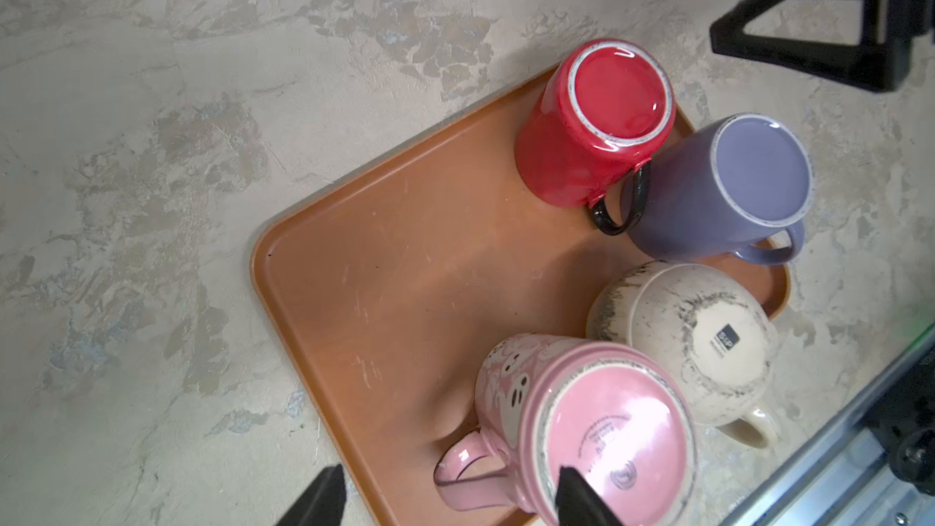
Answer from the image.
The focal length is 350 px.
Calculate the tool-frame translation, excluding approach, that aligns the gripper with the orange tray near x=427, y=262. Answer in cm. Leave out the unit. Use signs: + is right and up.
-1.6, -4.2
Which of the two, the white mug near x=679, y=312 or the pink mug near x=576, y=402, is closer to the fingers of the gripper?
pink mug
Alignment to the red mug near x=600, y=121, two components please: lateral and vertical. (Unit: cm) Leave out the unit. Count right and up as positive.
9.7, 6.0
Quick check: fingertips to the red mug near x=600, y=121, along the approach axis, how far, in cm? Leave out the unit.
16.8
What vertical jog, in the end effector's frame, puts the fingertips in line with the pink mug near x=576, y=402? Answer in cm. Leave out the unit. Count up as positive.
-3.8
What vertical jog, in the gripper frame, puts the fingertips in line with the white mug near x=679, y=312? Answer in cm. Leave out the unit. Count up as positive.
-2.9
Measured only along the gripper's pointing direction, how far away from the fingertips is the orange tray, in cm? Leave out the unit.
18.5
